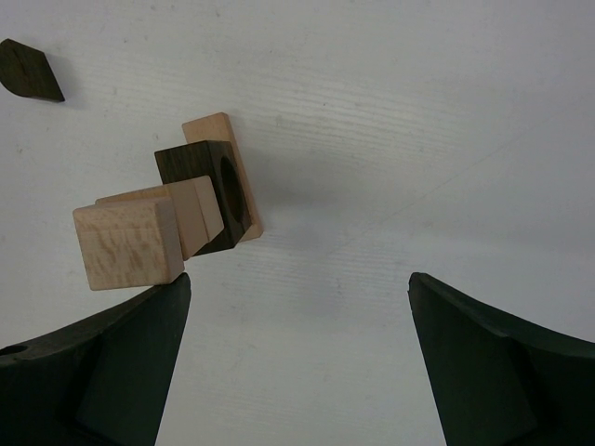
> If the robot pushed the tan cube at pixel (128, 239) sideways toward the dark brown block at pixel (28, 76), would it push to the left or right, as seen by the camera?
left
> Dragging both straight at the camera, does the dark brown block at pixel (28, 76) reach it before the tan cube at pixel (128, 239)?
no
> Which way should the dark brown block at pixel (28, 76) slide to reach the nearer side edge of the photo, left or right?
left
